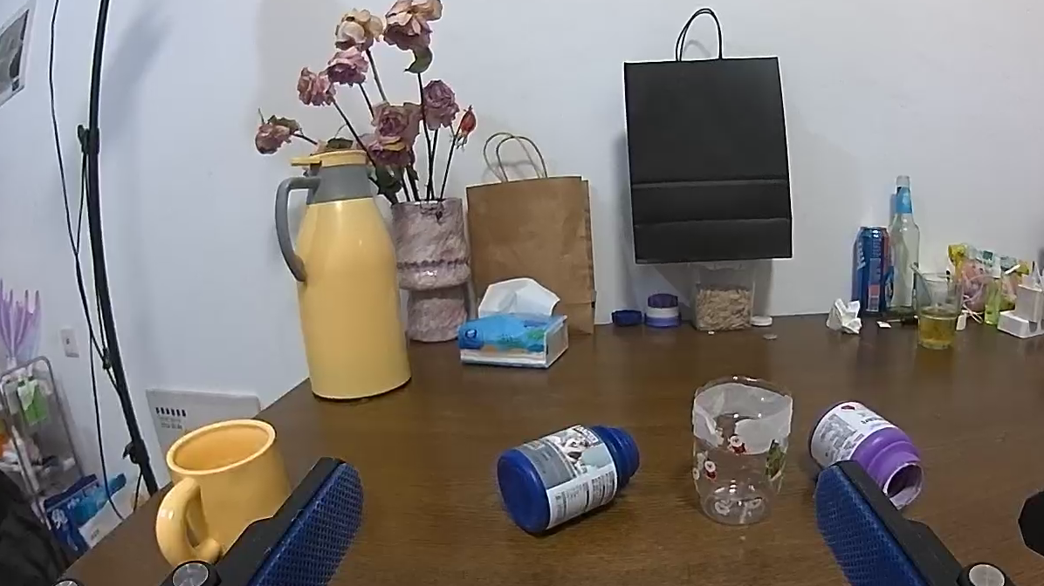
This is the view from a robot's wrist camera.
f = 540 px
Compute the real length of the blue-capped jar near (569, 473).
around 10.5 cm
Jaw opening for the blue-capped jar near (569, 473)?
around 6.2 cm
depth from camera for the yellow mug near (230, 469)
around 29.2 cm
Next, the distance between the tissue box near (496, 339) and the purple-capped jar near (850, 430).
around 48.5 cm
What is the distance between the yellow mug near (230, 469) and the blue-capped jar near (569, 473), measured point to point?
around 23.6 cm
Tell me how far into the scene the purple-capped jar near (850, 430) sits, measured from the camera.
around 36.2 cm
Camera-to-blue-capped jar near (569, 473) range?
around 34.9 cm
